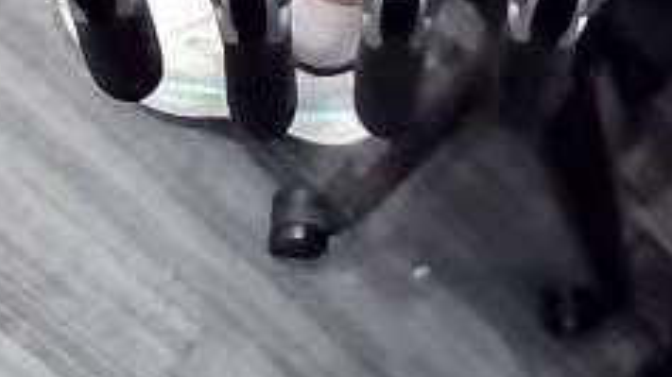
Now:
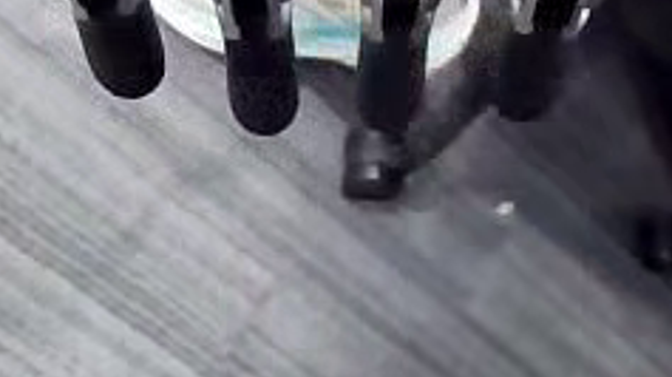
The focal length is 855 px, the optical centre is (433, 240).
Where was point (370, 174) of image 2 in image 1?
[295, 234]
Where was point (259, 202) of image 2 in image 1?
[187, 255]
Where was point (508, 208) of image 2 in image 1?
[425, 272]
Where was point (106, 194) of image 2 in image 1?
[36, 240]
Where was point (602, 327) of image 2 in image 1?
out of view
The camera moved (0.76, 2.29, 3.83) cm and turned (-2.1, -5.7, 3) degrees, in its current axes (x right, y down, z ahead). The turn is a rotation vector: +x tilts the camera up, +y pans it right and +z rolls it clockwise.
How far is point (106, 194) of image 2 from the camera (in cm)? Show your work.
Match in image 1: (36, 240)
Lens distortion: small
Corrected for the turn = (36, 240) rotated by (2.1, 5.7, -3) degrees = (135, 227)
Parallax in y = 227 − 194 = 33 px
Pixels from centre = 227 − 240 = -13 px
Depth = (focal length × move down − pixels from centre × move ahead) / parallax = (855 × 2.29 − (-13) × 3.83) / 33 = (1957.95 − (-49.79)) / 33 = 2007.74 / 33 = 60.8 cm
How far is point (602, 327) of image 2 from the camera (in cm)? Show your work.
Match in image 1: out of view, so can't triangulate
Depth ≈ 80.7 cm
